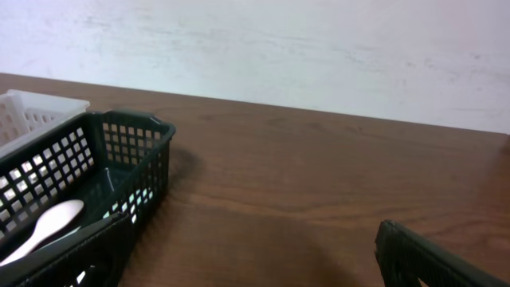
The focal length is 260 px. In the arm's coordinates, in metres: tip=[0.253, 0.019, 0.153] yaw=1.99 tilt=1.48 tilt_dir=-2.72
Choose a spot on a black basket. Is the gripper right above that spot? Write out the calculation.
Black basket: at (96, 162)
Going straight down, the gripper lands: below the picture
Offset right in the picture ≈ -0.211 m
Offset up in the picture ≈ 0.224 m
Picture right, in the arm's axes = (cos(yaw), sin(yaw)) = (cos(1.99), sin(1.99)) = (-0.407, 0.913)
Picture up, in the arm's axes = (-sin(yaw), cos(yaw)) = (-0.913, -0.407)
Move = offset right × picture right + offset up × picture up = -0.211 × (-0.407, 0.913) + 0.224 × (-0.913, -0.407) = (-0.119, -0.284) m
New position = tip + move = (0.253, 0.019) + (-0.119, -0.284) = (0.134, -0.265) m
Distance to move = √((-0.119)² + (-0.284)²) = 0.308 m
Lined up (within 0.02 m)? 0.308 ≥ 0.02, so no
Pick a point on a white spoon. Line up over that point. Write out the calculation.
White spoon: at (59, 215)
Going straight down, the gripper lands: below the picture
Offset right in the picture ≈ -0.209 m
Offset up in the picture ≈ 0.137 m
Picture right, in the arm's axes = (cos(yaw), sin(yaw)) = (cos(1.99), sin(1.99)) = (-0.407, 0.913)
Picture up, in the arm's axes = (-sin(yaw), cos(yaw)) = (-0.913, -0.407)
Move = offset right × picture right + offset up × picture up = -0.209 × (-0.407, 0.913) + 0.137 × (-0.913, -0.407) = (-0.040, -0.247) m
New position = tip + move = (0.253, 0.019) + (-0.040, -0.247) = (0.213, -0.228) m
Distance to move = √((-0.040)² + (-0.247)²) = 0.250 m
Lined up to begin with (within 0.02 m)? 0.250 ≥ 0.02, so no
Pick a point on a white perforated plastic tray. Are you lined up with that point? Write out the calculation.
White perforated plastic tray: at (34, 112)
Going straight down, the gripper lands: below the picture
Offset right in the picture ≈ -0.301 m
Offset up in the picture ≈ 0.259 m
Picture right, in the arm's axes = (cos(yaw), sin(yaw)) = (cos(1.99), sin(1.99)) = (-0.407, 0.913)
Picture up, in the arm's axes = (-sin(yaw), cos(yaw)) = (-0.913, -0.407)
Move = offset right × picture right + offset up × picture up = -0.301 × (-0.407, 0.913) + 0.259 × (-0.913, -0.407) = (-0.114, -0.380) m
New position = tip + move = (0.253, 0.019) + (-0.114, -0.380) = (0.139, -0.361) m
Distance to move = √((-0.114)² + (-0.380)²) = 0.397 m
Lined up (within 0.02 m)? 0.397 ≥ 0.02, so no
